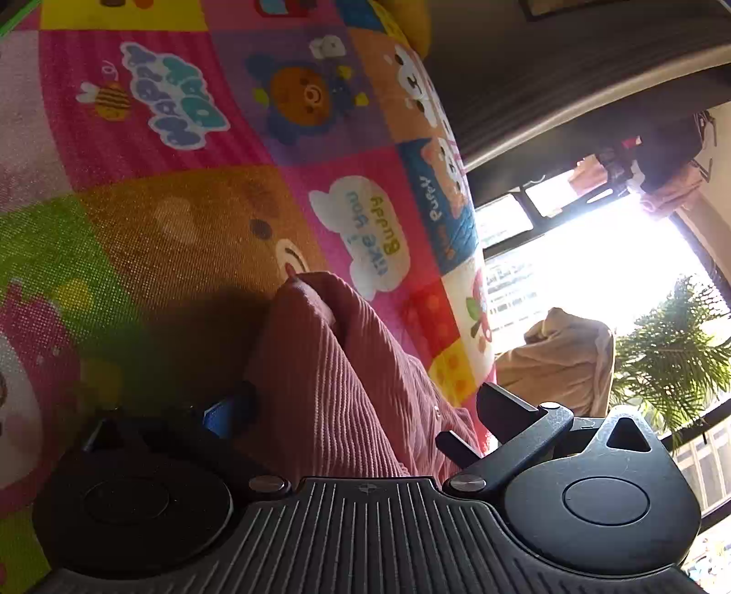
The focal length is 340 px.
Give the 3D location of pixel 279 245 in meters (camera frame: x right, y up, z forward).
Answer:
(-0.063, 0.042, 0.245)

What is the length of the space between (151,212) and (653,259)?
2.847m

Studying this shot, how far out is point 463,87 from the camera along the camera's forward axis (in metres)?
0.859

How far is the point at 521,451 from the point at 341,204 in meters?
0.344

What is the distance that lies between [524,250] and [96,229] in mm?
2972

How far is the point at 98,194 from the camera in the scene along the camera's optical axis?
134 mm

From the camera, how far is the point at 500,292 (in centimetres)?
272.2

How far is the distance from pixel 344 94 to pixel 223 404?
1.292ft

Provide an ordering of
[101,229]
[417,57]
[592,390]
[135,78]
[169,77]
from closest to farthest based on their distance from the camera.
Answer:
[101,229], [135,78], [169,77], [417,57], [592,390]

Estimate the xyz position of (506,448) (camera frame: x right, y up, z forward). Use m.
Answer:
(0.036, -0.037, 0.076)

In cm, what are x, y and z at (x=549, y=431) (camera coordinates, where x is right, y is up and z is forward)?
(5.2, -3.7, 8.2)

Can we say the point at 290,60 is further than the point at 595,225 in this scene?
No

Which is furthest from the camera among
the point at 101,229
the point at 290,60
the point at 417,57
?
the point at 417,57

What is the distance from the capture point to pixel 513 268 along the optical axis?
8.862ft

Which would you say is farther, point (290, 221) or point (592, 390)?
point (592, 390)

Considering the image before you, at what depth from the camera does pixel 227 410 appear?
110mm

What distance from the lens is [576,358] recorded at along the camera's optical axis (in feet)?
2.992

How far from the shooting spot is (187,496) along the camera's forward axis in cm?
5.1

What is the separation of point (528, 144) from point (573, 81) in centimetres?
28.9

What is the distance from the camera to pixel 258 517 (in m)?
0.050

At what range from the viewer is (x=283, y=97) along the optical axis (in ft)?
1.073

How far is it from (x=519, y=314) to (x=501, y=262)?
1.641 feet
